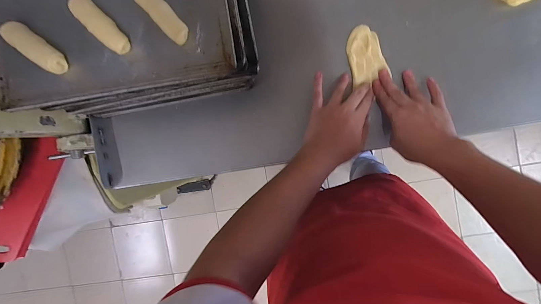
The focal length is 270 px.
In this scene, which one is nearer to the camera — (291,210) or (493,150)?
(291,210)

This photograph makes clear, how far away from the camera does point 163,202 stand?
102.2 centimetres

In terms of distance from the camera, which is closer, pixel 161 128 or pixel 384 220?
pixel 384 220

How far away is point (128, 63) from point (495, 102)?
25.00 inches

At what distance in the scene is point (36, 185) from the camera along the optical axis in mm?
679

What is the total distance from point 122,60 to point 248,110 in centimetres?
23.5

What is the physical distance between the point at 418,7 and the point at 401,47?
0.230 feet

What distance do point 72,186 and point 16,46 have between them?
397 mm

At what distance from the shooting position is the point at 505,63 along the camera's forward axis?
0.481 meters

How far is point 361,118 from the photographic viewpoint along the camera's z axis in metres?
0.431

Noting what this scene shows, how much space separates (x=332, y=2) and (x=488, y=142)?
1179mm

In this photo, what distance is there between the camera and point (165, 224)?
4.714 feet

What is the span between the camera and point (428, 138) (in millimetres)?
385

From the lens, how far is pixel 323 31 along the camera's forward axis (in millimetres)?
504

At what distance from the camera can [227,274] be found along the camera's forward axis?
0.908ft

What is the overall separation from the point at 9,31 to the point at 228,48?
28.7 cm

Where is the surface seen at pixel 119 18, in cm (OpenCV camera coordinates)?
(-20.1, -17.9, 35.8)

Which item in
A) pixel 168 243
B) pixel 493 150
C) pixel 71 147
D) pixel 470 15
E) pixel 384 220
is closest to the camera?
pixel 384 220

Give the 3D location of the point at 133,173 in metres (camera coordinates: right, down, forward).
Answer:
(-0.296, 0.046, 0.581)

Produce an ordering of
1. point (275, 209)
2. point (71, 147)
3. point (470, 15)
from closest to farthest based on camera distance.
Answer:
point (275, 209)
point (470, 15)
point (71, 147)

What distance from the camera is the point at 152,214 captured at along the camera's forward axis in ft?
5.060

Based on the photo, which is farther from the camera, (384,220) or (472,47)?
(472,47)

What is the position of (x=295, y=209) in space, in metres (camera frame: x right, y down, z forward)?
(0.035, 0.078, 0.360)
